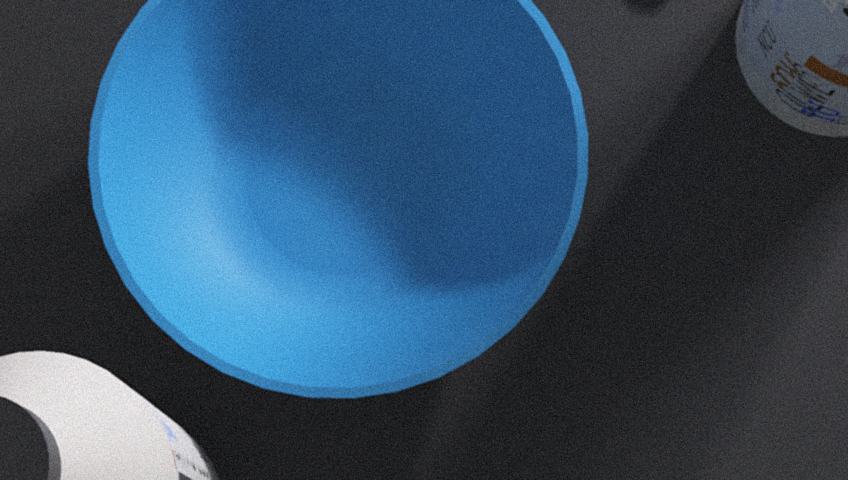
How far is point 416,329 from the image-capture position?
21.48 inches

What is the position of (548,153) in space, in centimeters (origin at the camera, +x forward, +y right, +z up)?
(54.7, 3.8, 2.6)

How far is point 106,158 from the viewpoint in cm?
53.5

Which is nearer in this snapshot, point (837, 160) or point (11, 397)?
point (11, 397)

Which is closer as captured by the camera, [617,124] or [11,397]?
[11,397]

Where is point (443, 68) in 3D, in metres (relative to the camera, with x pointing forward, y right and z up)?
(0.570, 0.006, 0.054)

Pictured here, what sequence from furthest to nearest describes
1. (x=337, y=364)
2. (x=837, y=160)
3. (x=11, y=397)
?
(x=837, y=160), (x=337, y=364), (x=11, y=397)

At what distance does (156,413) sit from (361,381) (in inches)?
3.26

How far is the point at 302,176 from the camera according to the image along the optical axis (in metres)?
0.568

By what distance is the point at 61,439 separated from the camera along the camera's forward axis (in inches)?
15.62

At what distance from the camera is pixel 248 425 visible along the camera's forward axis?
556 millimetres

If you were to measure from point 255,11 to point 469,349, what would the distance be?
129mm

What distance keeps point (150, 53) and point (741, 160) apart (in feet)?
0.615

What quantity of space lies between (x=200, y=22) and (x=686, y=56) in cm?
15.5

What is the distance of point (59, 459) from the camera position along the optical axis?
1.261ft

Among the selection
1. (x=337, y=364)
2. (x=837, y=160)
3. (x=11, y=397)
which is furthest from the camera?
(x=837, y=160)

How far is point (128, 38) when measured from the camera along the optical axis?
539mm

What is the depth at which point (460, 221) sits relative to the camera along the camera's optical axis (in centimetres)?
56.5

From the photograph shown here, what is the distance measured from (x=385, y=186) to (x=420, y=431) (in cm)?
7.7

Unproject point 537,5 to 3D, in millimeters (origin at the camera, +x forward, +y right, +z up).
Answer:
(584, 37, 75)

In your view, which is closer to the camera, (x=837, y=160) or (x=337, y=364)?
(x=337, y=364)

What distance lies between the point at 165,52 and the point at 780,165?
19.5 cm

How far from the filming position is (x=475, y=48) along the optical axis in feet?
1.844
